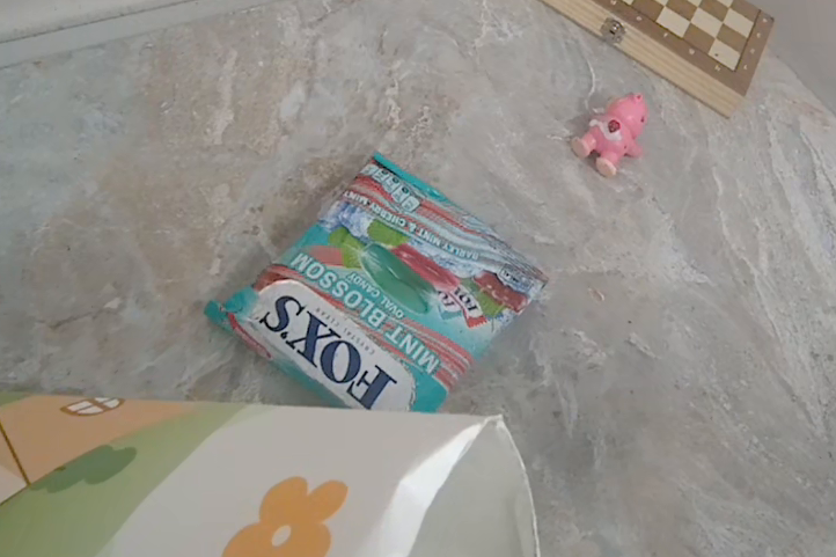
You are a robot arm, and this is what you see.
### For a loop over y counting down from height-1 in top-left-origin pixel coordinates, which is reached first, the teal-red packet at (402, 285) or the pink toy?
The teal-red packet

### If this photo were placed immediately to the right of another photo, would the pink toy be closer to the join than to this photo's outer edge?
No

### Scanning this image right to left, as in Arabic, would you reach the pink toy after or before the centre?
Before

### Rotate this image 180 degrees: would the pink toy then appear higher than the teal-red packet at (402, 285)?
No

